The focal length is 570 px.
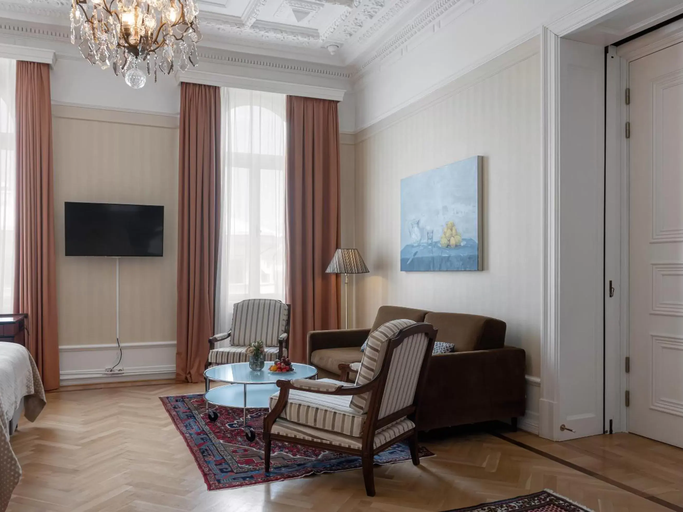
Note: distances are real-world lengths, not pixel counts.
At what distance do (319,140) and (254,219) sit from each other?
1228 millimetres

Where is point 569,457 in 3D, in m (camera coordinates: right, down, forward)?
(1.43, 1.26, 3.55)

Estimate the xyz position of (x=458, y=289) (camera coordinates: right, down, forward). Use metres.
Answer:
(1.02, 0.29, 4.94)

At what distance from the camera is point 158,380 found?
599 centimetres

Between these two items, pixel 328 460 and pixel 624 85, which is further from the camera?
pixel 624 85

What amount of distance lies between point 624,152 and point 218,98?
4105mm

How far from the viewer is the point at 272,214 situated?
6566mm

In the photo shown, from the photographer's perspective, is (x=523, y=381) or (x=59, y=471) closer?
(x=59, y=471)

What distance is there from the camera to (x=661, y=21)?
3.70 meters

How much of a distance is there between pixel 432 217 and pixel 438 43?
161 centimetres

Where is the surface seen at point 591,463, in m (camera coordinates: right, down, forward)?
(1.51, 1.26, 3.45)

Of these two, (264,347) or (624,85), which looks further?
(264,347)

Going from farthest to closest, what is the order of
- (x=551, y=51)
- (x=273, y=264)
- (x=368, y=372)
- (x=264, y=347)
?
(x=273, y=264)
(x=264, y=347)
(x=551, y=51)
(x=368, y=372)

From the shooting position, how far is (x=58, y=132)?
5.72 meters

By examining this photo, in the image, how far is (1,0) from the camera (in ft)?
16.9

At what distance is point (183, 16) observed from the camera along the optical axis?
133 inches

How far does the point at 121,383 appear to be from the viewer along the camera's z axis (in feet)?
19.0

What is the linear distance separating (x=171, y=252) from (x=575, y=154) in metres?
4.15

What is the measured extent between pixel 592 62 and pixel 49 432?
472 cm

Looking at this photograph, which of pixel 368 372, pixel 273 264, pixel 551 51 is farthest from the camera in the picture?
pixel 273 264

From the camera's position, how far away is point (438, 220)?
517 cm

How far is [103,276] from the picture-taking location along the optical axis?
5856 mm

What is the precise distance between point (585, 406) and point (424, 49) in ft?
11.5
